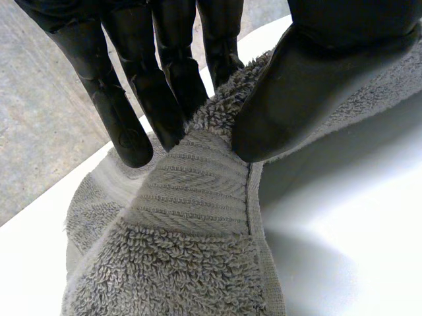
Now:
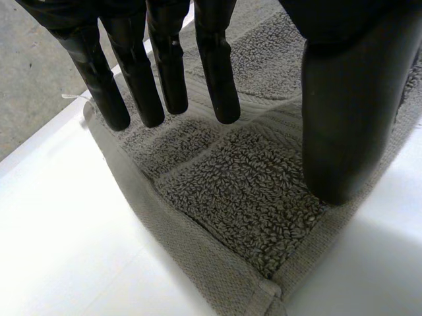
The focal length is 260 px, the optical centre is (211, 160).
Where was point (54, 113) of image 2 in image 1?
[12, 214]
